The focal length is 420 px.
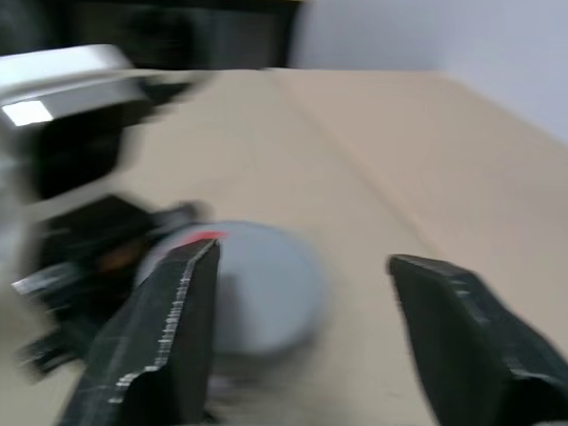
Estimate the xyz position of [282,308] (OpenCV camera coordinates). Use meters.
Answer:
(0.000, 0.025, 0.107)

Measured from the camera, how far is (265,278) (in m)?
0.116

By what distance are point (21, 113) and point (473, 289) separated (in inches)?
4.94

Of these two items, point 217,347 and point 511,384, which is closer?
point 511,384

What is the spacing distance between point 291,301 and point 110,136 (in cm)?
8.2

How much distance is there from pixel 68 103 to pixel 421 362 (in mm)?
118

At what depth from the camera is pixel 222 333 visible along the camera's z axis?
0.098 meters

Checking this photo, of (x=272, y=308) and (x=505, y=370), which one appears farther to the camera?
(x=272, y=308)

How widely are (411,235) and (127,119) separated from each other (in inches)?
11.71

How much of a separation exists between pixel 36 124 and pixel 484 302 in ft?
0.404

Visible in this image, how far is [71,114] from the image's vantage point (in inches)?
4.81

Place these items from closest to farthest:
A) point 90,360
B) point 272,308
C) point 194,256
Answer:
point 90,360
point 194,256
point 272,308

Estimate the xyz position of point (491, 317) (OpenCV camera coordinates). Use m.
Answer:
(0.034, 0.017, 0.069)

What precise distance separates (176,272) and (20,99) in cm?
8.6

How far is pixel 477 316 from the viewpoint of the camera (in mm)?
69

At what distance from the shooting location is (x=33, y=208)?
141 mm

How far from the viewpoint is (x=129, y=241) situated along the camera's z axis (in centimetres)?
16.1

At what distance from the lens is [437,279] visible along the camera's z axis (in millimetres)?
79

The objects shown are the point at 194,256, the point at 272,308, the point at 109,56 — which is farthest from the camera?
the point at 109,56

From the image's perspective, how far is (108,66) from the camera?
134 mm

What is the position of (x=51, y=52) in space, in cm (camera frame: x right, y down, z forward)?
(-7.5, -5.2, 13.3)

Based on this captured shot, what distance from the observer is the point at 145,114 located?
0.471 feet

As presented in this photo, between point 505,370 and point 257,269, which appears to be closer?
point 505,370
